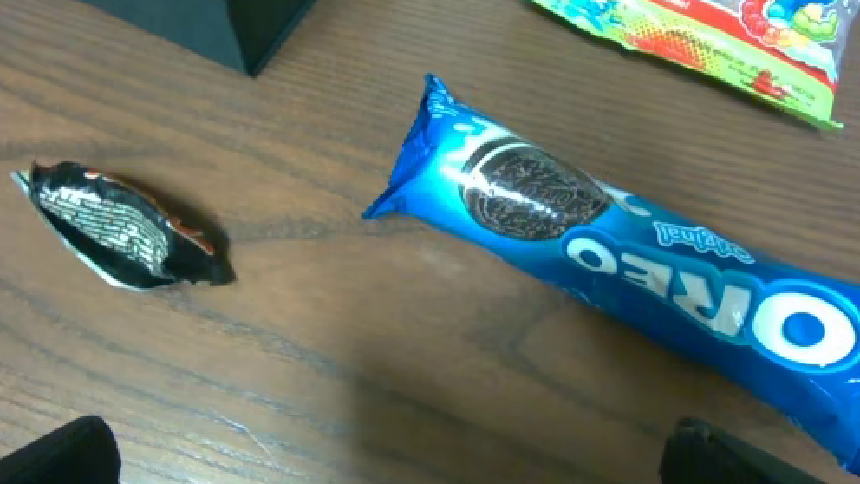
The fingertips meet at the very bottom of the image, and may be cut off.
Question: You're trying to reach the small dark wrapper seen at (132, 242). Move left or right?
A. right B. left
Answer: B. left

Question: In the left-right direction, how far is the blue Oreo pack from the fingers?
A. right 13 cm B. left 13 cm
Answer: A. right 13 cm

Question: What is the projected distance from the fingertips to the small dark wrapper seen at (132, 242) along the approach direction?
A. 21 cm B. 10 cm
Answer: B. 10 cm

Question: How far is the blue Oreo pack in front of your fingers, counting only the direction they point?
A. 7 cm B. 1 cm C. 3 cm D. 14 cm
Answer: A. 7 cm

